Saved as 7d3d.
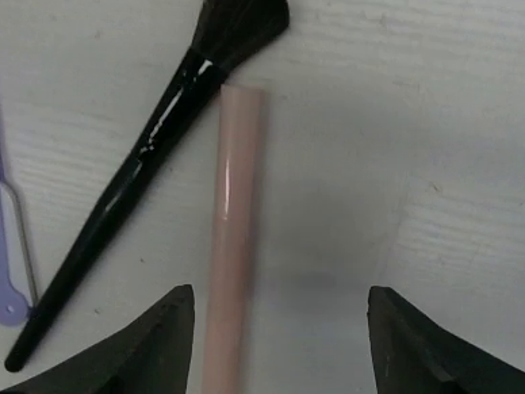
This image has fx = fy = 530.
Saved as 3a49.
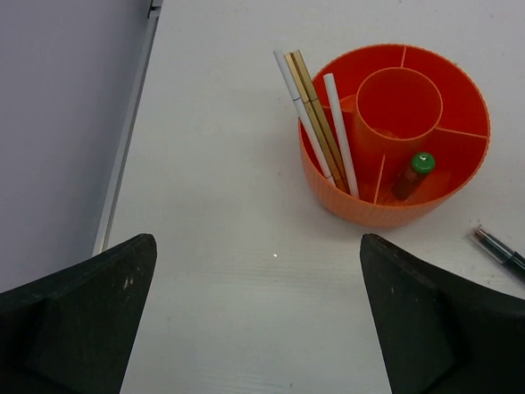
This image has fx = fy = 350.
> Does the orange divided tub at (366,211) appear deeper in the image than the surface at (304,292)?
no
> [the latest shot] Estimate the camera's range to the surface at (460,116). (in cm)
The surface at (460,116) sits about 28.8 cm away.
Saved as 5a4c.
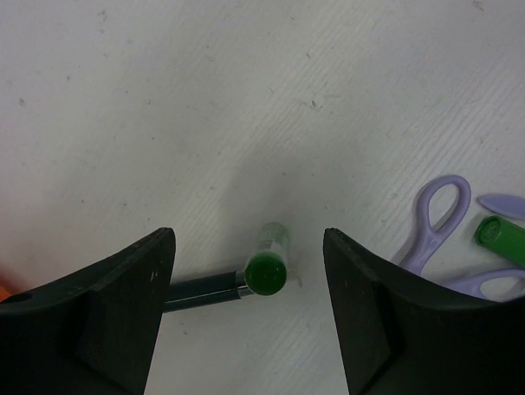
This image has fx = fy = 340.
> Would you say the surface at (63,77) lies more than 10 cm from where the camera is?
yes
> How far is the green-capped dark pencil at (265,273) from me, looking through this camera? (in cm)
Approximately 14.1 cm.
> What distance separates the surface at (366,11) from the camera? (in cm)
The depth is 18.8 cm.
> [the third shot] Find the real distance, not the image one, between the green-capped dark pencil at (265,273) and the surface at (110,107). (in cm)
Close to 14.4 cm.
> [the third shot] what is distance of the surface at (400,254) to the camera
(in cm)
Estimated at 20.0 cm.
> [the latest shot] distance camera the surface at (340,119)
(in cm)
Approximately 19.5 cm.
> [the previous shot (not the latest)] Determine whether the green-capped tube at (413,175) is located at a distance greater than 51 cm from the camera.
no
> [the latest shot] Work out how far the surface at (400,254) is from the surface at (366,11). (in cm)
Straight line: 14.0 cm.
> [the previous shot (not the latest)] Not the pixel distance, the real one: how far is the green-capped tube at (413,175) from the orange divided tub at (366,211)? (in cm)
Around 4.7 cm, point to point.
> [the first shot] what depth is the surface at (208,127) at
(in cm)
That's 18.1 cm.
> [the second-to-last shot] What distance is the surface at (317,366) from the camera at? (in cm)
I'd estimate 30.9 cm.
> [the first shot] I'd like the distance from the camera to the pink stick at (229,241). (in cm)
Its depth is about 18.1 cm.
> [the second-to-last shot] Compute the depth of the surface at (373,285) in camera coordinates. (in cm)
I'd say 13.0 cm.
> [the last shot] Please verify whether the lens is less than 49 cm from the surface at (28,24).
yes
